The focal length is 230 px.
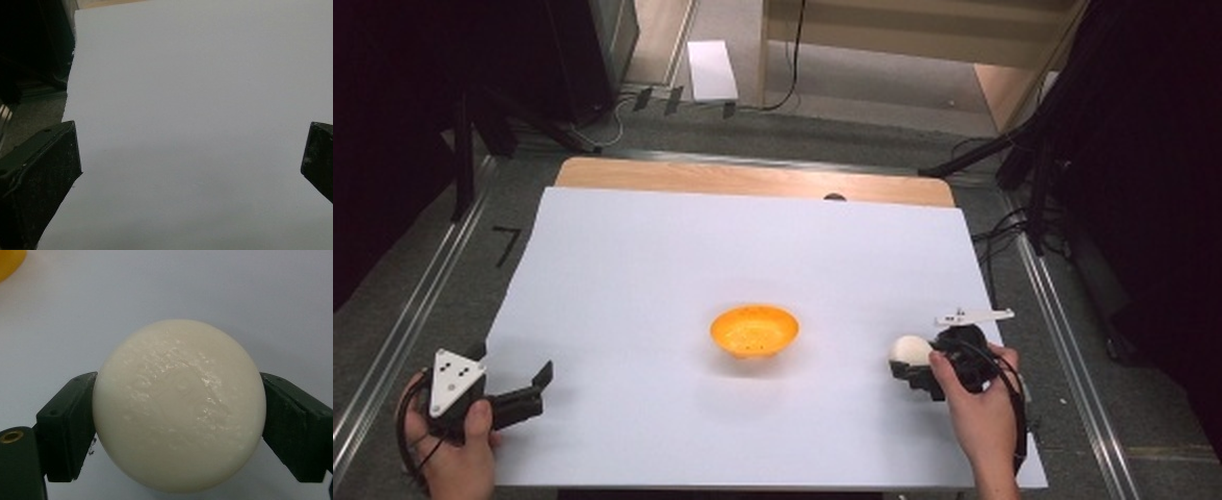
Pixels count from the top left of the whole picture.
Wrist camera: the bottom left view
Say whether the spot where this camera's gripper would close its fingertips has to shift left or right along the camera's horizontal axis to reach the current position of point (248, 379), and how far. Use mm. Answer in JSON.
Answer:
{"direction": "right", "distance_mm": 24}

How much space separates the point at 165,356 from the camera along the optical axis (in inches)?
3.13

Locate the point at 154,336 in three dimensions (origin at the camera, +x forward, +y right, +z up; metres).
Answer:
(0.082, -0.004, 0.014)

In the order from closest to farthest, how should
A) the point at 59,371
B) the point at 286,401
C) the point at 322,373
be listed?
the point at 286,401
the point at 322,373
the point at 59,371

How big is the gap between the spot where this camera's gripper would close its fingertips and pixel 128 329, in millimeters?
64

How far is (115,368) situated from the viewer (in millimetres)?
81

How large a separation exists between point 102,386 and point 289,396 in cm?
6.5

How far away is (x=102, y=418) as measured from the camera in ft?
0.268

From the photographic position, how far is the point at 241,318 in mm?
145

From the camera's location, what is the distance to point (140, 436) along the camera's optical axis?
78 mm

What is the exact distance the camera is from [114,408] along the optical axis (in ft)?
0.261

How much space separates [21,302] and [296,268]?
0.204m

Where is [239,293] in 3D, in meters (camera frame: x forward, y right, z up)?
(0.150, 0.048, 0.054)

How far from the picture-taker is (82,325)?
0.162 metres

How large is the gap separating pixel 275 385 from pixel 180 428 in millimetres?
39

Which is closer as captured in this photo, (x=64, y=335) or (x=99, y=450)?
(x=99, y=450)

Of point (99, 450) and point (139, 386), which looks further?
point (99, 450)

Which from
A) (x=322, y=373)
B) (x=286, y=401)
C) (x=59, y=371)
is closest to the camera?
(x=286, y=401)

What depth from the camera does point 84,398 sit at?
79mm

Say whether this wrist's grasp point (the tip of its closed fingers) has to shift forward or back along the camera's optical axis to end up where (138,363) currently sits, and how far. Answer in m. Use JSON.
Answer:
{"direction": "back", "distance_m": 0.033}

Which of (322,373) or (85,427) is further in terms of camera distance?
(322,373)

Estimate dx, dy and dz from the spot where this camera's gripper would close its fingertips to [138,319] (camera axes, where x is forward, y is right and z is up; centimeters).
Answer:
(4.3, -2.4, 4.5)

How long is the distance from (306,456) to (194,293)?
12.0 cm

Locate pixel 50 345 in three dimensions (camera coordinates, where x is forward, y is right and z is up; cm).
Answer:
(16.1, -8.5, 2.2)

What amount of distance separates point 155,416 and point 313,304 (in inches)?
5.00

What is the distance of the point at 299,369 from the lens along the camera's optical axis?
132 millimetres
